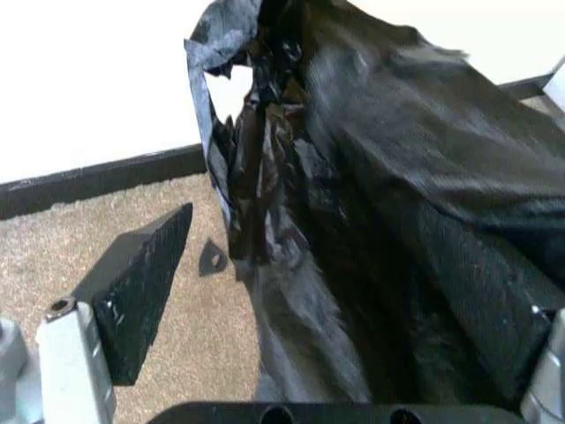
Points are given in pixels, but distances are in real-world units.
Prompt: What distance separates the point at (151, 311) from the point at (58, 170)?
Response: 455 millimeters.

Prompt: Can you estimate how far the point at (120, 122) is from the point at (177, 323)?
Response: 238 millimeters.

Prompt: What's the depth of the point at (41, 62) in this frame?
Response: 329 millimeters.

